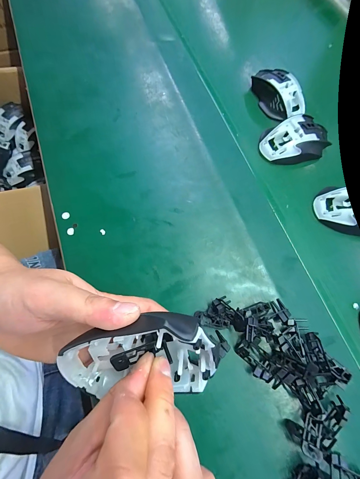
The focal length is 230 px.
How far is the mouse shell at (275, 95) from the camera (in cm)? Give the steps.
Opposite edges: (252, 92), (302, 92)
Real span ≈ 8.8 cm
Span in pixels = 302 - 252 = 50 px
Depth = focal length × real span / span in pixels = 230 × 8.8 / 50 = 40.5 cm
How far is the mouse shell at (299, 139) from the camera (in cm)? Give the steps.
Opposite edges: (258, 144), (331, 144)
Real span ≈ 11.6 cm
Span in pixels = 331 - 258 = 73 px
Depth = focal length × real span / span in pixels = 230 × 11.6 / 73 = 36.5 cm
